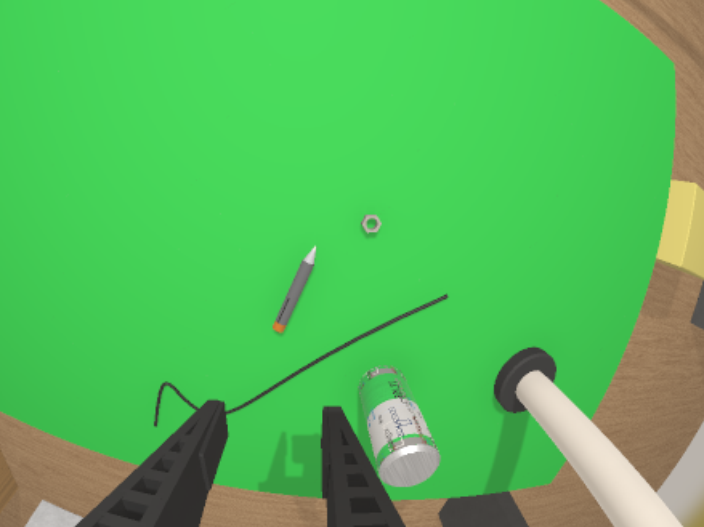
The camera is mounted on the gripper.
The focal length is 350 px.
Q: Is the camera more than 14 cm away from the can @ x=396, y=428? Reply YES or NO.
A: YES
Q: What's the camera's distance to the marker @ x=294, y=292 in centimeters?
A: 32 cm
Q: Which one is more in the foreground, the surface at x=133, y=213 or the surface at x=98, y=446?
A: the surface at x=133, y=213
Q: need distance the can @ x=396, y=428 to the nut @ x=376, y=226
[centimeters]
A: 18 cm
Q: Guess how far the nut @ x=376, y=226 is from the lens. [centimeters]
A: 33 cm
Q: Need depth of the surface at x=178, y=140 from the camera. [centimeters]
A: 29 cm
